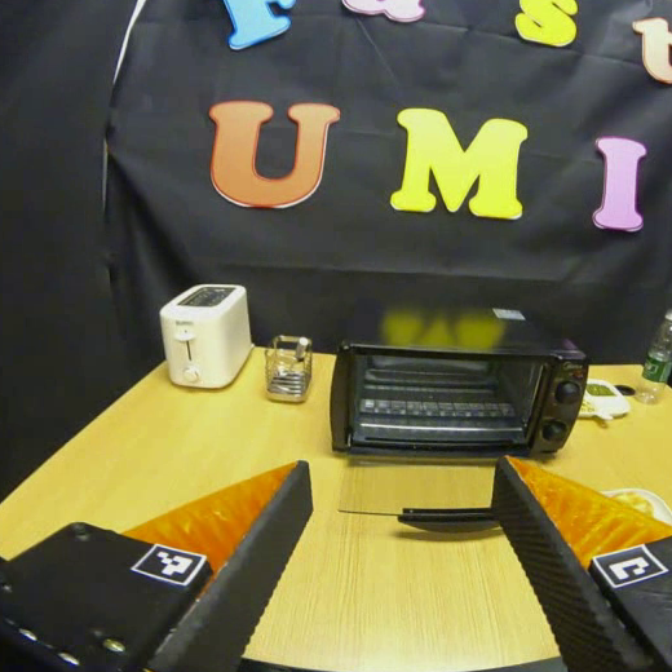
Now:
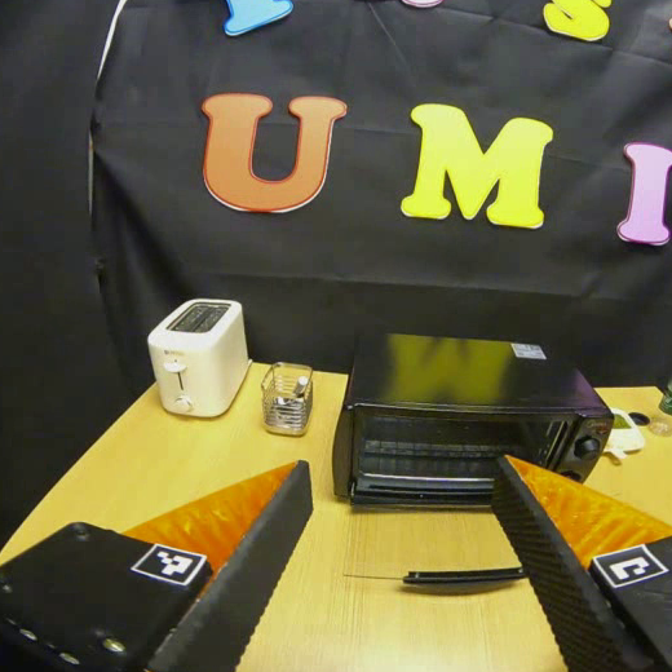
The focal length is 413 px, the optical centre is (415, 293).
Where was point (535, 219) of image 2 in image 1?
[515, 210]
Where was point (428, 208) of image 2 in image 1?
[415, 202]
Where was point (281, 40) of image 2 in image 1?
[279, 53]
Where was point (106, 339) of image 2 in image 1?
[114, 329]
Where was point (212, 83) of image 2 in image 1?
[218, 92]
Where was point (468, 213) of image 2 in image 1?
[452, 206]
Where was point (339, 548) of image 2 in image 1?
[335, 496]
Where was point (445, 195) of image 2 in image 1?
[430, 190]
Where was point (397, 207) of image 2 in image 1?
[387, 201]
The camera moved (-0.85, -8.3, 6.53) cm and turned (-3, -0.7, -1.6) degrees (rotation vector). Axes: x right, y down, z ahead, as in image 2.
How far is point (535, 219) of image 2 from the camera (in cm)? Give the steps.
In image 1: (515, 210)
Lens distortion: too large to triangulate
Estimated depth ≈ 86.1 cm
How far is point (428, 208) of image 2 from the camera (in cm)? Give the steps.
In image 1: (415, 202)
Lens distortion: too large to triangulate
Estimated depth ≈ 83.0 cm
